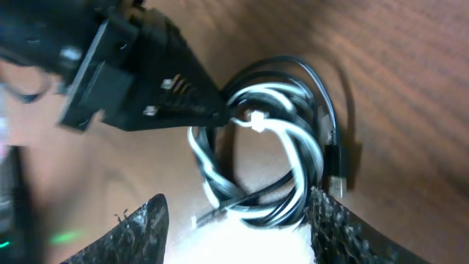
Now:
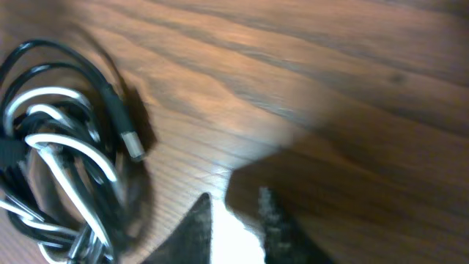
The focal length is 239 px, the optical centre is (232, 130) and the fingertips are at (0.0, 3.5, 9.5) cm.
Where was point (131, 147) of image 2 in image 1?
[337, 189]
